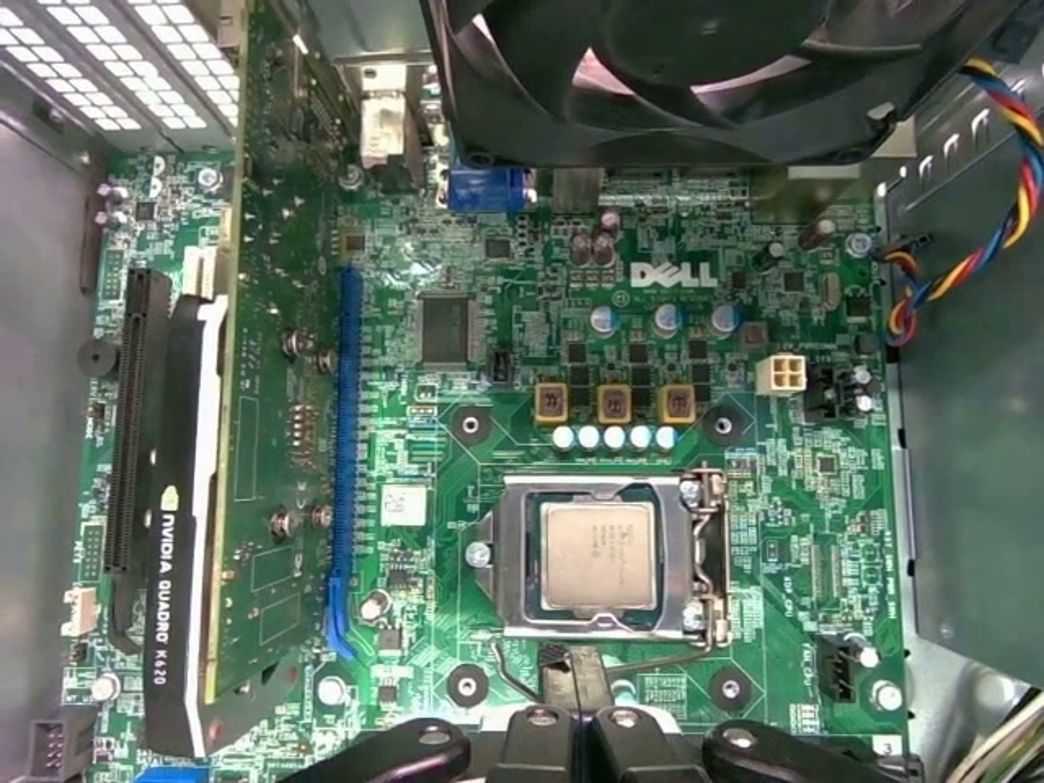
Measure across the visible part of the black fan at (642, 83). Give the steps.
Actual size ≈ 9.2 cm
Edges: (442, 83), (937, 83)
Size in pixels = 937 - 442 = 495 px
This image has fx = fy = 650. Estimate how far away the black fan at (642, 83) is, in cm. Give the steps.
Depth = focal length · actual size / size in pixels = 650 · 9.2 / 495 = 12.1 cm
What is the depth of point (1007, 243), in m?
0.13
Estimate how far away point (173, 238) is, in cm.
20.3
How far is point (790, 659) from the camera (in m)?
0.18
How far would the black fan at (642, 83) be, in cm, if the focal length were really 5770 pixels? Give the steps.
Depth = focal length · actual size / size in pixels = 5770 · 9.2 / 495 = 107.2 cm
